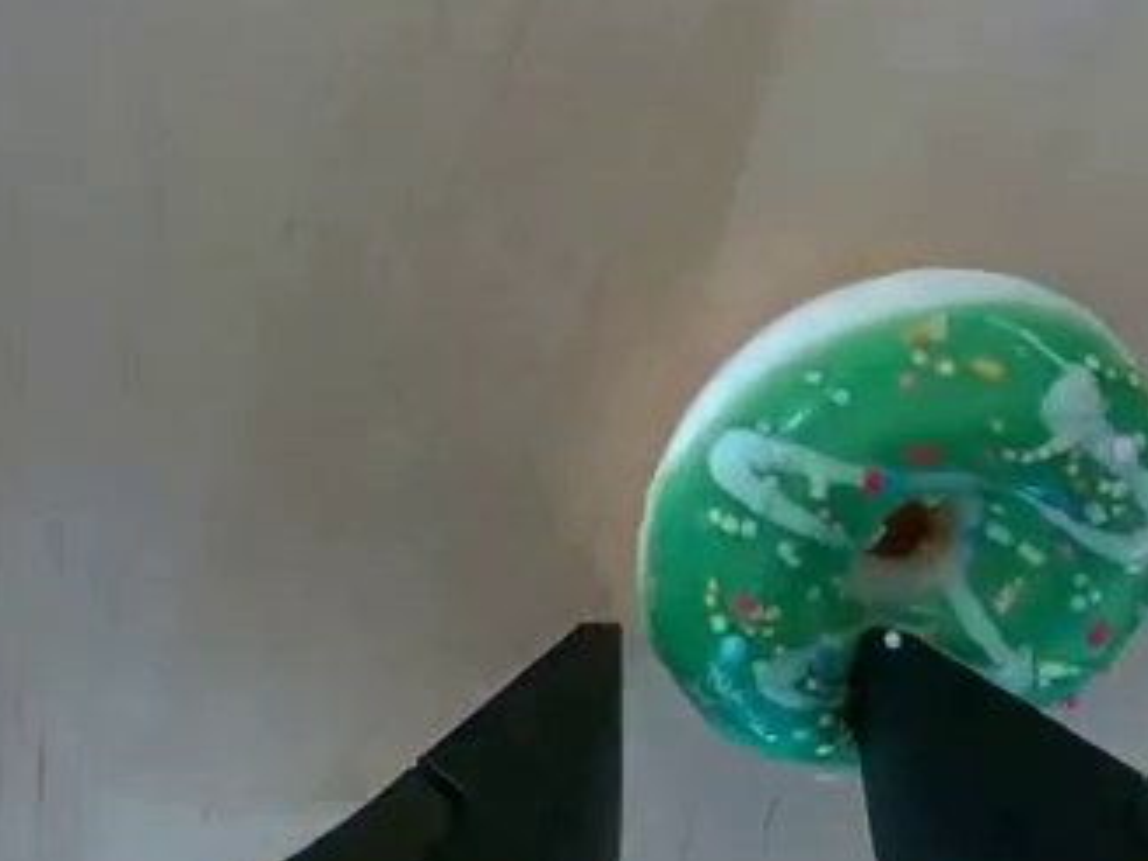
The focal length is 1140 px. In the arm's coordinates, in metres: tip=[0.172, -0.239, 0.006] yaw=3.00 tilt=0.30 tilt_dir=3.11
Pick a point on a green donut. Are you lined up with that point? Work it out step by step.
Green donut: pixel (915, 477)
Going straight down, the gripper lands at: (760, 687)
Gap right in the image: about 0.011 m
Gap up in the image: about 0.023 m
Image right, in the arm's axes = (cos(yaw), sin(yaw)) = (cos(3.00), sin(3.00)) = (-0.990, 0.141)
Image up, in the arm's axes = (-sin(yaw), cos(yaw)) = (-0.141, -0.990)
Move = gap right * image right + gap up * image up = 0.011 * (-0.990, 0.141) + 0.023 * (-0.141, -0.990) = (-0.014, -0.021) m
New position = tip + move = (0.172, -0.239) + (-0.014, -0.021) = (0.158, -0.260) m
Distance to move = sqrt((-0.014)^2 + (-0.021)^2) = 0.025 m
Lined up (within 0.02 m)? 0.025 >= 0.02, so no
